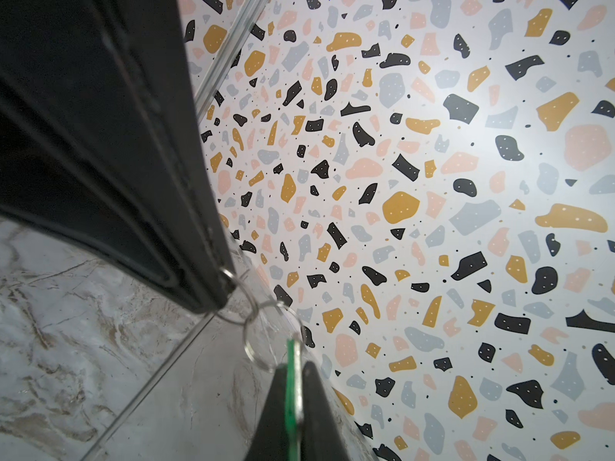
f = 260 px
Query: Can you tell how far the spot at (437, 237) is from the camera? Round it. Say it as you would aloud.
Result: Forty-eight centimetres.
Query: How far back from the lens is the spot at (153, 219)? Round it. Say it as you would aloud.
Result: Five centimetres.
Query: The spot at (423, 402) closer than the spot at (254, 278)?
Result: Yes.
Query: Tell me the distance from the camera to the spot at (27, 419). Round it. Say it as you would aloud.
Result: Twenty-two centimetres.
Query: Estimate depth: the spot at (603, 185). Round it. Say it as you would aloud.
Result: Thirty-nine centimetres.
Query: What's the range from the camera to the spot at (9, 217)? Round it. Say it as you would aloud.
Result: Six centimetres.
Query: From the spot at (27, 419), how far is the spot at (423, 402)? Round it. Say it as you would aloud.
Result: Fifty-five centimetres.
